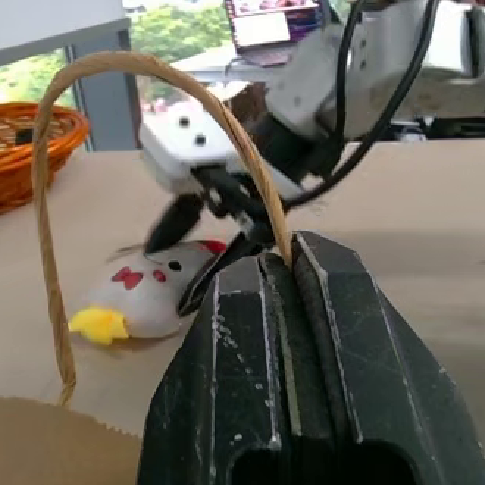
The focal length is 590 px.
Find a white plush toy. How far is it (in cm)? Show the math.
Position in the image: (133, 303)
Endpoints: (140, 253), (157, 337)
Size in pixels = sqrt((157 - 140)^2 + (337 - 253)^2) = 86 px
Physical size: about 5.5 cm
Distance = focal length * physical size / size in pixels = 590 * 5.5 / 86 = 37.7 cm
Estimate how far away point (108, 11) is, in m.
1.37
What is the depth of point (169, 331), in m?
0.37
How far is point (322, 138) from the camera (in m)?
0.34
